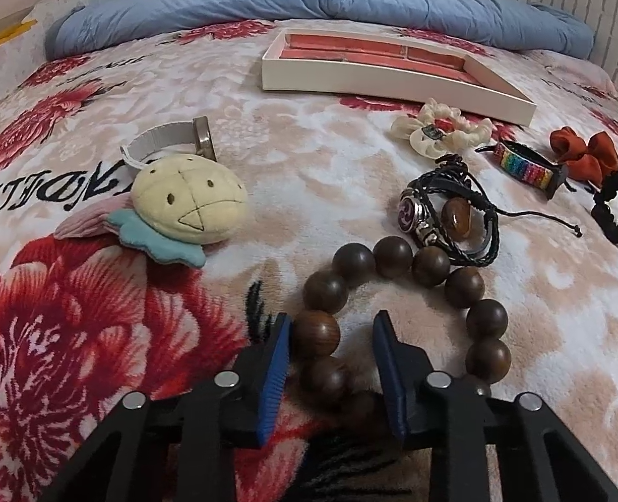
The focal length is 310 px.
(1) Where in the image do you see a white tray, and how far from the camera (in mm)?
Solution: (381, 76), 275 millimeters
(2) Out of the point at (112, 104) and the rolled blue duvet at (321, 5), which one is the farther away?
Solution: The rolled blue duvet at (321, 5) is further.
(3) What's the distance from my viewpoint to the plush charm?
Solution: Somewhere near 128 millimeters.
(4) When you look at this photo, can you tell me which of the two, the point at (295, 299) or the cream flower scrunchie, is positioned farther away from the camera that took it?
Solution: The cream flower scrunchie is farther.
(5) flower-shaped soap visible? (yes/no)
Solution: No
